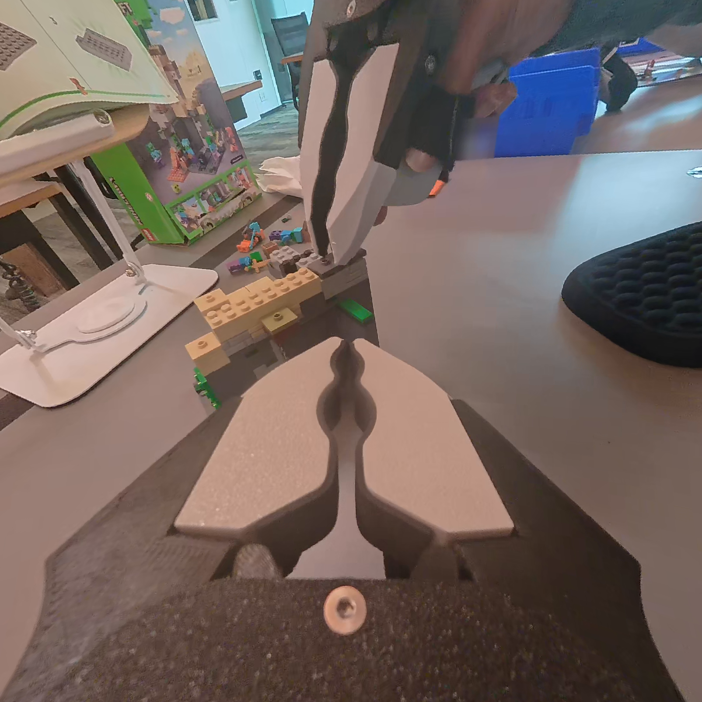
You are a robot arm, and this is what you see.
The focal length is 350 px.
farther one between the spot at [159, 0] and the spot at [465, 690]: The spot at [159, 0]
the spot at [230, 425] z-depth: 85 mm
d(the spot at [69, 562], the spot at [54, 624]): 211 mm
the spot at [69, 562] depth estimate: 199 mm
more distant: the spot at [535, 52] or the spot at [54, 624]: The spot at [535, 52]
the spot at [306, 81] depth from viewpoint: 194 mm
